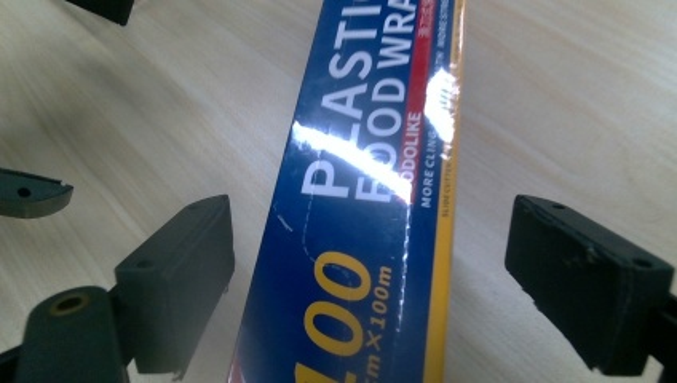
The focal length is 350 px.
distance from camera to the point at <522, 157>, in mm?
149
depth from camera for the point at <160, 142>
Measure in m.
0.175
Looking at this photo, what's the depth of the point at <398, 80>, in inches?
4.0
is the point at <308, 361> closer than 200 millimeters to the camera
Yes
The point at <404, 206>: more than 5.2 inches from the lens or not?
No
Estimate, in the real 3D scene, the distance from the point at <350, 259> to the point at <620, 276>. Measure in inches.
2.1
